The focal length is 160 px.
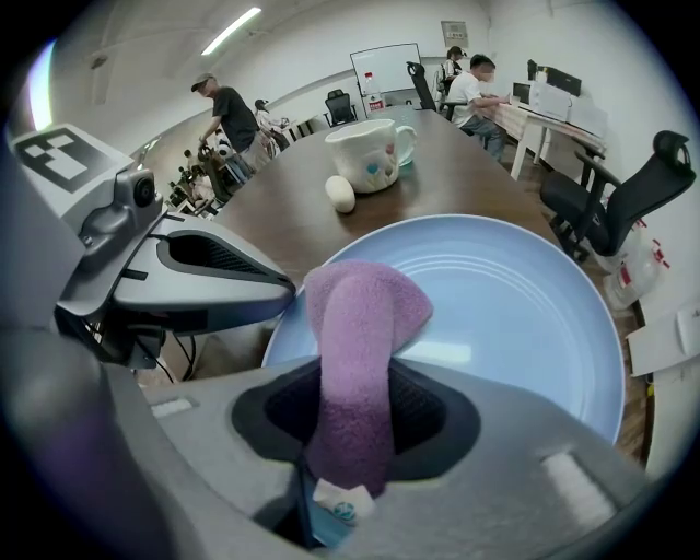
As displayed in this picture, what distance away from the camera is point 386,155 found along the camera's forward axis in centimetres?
18.7

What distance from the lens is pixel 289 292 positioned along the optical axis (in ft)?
0.358

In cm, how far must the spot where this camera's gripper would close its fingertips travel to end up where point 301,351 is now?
3.3

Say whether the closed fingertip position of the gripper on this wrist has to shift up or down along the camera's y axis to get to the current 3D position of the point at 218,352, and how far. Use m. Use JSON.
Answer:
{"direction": "down", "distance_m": 0.039}

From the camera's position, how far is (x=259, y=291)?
3.61 inches

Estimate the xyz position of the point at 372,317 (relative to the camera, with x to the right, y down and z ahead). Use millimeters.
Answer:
(11, 23, 94)

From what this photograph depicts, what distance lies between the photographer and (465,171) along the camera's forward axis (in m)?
0.209

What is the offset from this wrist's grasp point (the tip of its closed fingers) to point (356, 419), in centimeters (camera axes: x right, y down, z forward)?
(0.8, 1.9, -3.8)

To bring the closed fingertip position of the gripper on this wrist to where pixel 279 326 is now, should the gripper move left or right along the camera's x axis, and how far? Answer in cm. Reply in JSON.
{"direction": "left", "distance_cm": 4.6}

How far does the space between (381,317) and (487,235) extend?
4.35 inches

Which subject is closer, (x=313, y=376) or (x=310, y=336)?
(x=313, y=376)

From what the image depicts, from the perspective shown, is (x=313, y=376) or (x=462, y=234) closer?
(x=313, y=376)

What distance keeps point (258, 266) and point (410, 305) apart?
0.349ft

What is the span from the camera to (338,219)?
22.0 cm

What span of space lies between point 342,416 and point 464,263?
13.7 cm

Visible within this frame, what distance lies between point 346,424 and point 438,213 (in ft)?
0.695

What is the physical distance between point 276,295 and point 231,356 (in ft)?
0.429

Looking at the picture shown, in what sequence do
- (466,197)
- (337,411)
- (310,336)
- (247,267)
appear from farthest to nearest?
(466,197)
(310,336)
(247,267)
(337,411)

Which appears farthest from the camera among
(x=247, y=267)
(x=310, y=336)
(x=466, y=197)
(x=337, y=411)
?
(x=466, y=197)

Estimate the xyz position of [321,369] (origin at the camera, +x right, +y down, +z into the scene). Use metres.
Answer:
(-0.018, 0.051, 0.084)

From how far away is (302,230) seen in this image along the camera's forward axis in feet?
0.759

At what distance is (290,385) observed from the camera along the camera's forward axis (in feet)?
0.193

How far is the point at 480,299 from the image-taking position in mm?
108

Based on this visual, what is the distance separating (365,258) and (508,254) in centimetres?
11.9

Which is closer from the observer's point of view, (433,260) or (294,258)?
(433,260)

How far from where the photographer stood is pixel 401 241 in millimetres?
135

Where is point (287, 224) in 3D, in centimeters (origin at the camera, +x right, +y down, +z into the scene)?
(-10.9, -8.7, 25.4)
